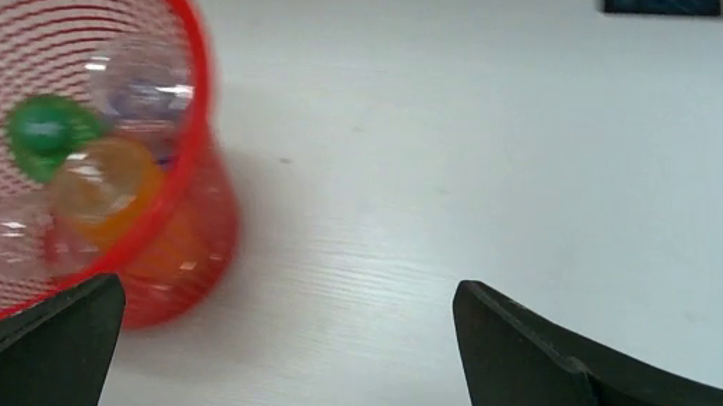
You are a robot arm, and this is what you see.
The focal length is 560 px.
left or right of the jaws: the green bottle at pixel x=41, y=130 left
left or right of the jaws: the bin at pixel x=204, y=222 left
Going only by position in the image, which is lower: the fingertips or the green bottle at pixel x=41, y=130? the fingertips
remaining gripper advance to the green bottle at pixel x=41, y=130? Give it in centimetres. 21.5 cm
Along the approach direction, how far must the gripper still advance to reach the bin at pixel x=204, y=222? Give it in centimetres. 18.9 cm
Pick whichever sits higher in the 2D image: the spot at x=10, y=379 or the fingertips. the fingertips
